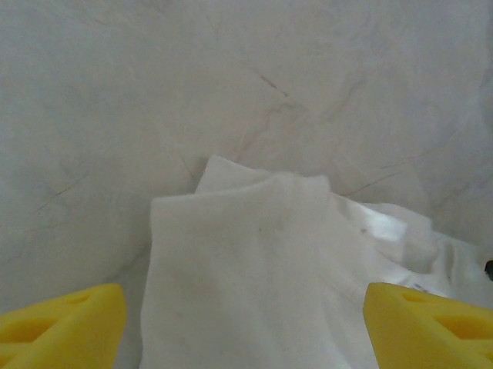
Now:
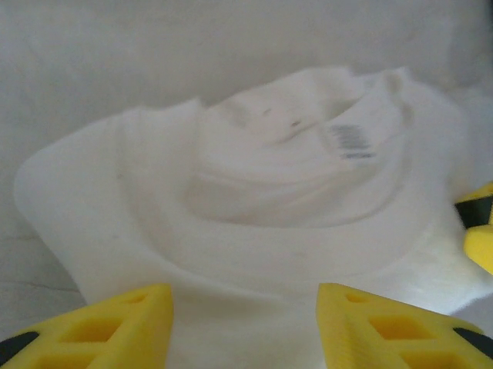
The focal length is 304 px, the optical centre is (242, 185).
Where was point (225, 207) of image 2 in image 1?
out of view
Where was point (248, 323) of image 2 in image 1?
out of view
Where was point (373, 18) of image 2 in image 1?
[410, 130]
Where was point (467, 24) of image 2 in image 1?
out of view
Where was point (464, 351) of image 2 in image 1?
on the gripper
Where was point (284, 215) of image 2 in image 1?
out of view
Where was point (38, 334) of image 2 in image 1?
on the gripper
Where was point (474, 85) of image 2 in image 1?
out of view
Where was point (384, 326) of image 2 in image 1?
on the gripper
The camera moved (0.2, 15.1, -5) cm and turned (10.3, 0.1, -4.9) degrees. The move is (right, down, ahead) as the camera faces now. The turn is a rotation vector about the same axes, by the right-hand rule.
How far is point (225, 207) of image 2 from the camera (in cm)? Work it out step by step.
In image 1: out of view, so can't triangulate
Estimated depth ≈ 15.0 cm
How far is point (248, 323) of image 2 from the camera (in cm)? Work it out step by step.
In image 1: out of view, so can't triangulate
Estimated depth ≈ 13.7 cm
